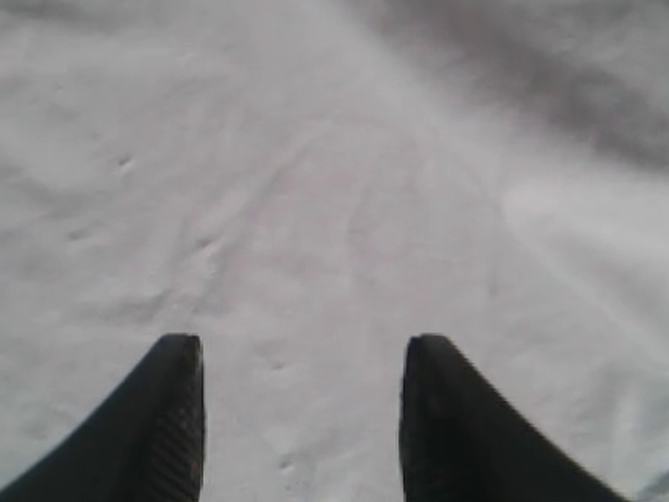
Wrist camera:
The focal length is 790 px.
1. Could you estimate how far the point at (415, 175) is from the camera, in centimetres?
The distance from the camera to the point at (415, 175) is 23.5 cm.
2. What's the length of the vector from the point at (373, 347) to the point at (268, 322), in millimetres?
The Euclidean distance from the point at (373, 347) to the point at (268, 322) measures 34 mm.
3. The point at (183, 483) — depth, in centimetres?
The estimated depth of the point at (183, 483) from the camera is 10.5 cm.
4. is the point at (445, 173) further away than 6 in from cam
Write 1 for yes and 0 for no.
1
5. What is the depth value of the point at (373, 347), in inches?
The point at (373, 347) appears at a camera distance of 9.8 in.
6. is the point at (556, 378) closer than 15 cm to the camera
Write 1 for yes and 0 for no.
0
